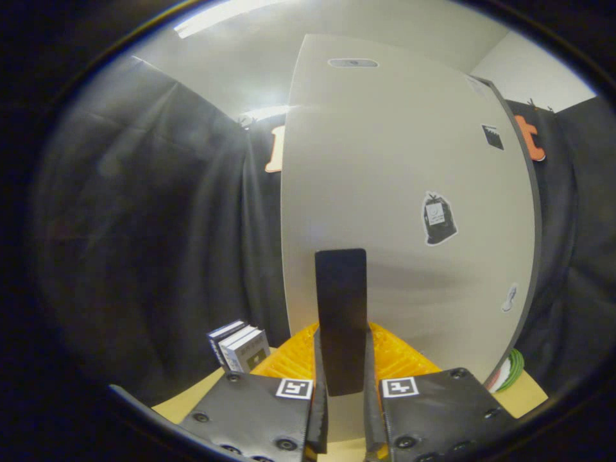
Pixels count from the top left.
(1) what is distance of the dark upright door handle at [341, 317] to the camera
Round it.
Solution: 11 centimeters.
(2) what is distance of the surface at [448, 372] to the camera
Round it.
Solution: 5 centimeters.
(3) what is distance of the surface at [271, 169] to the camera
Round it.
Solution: 90 centimeters.
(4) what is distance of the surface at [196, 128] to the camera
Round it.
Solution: 69 centimeters.
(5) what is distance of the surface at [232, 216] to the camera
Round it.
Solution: 93 centimeters.
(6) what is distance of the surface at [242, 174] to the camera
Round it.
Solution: 98 centimeters.
